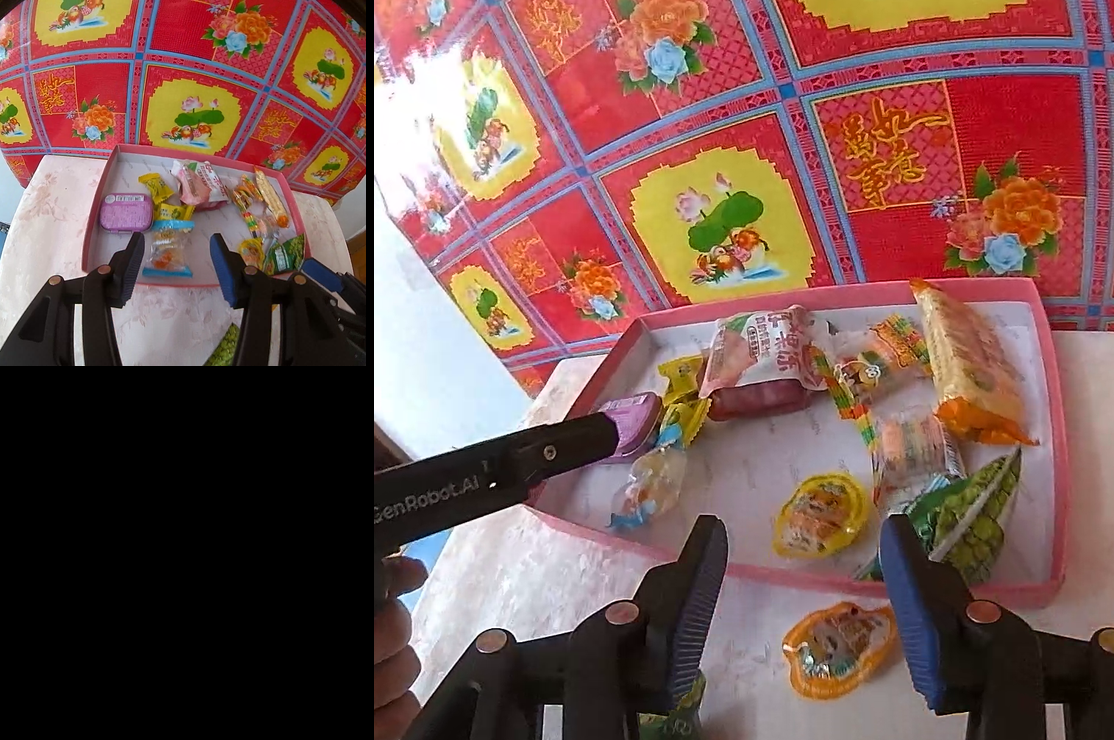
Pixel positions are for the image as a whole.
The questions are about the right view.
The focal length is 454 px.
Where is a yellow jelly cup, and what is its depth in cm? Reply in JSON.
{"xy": [822, 516], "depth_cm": 17.9}
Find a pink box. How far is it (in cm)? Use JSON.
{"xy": [1059, 432], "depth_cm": 15.8}
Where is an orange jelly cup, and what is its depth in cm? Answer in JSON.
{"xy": [839, 649], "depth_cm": 14.3}
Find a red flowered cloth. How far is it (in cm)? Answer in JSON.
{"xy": [879, 137], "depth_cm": 18.8}
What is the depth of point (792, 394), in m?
0.240
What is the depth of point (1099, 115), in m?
0.140
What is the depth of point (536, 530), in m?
0.252
